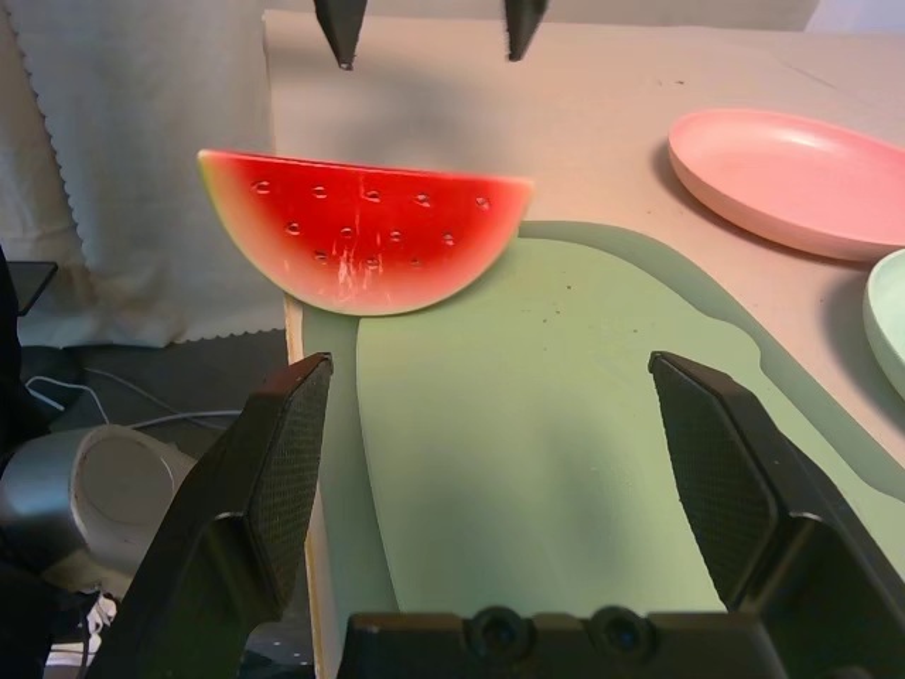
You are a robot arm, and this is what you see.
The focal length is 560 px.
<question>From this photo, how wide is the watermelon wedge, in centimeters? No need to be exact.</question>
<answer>6 cm.</answer>
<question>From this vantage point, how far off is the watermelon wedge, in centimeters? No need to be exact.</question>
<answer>25 cm.</answer>
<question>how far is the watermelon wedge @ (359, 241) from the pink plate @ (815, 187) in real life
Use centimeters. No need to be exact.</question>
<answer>33 cm.</answer>
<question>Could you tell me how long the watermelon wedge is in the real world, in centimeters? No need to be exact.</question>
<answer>12 cm.</answer>
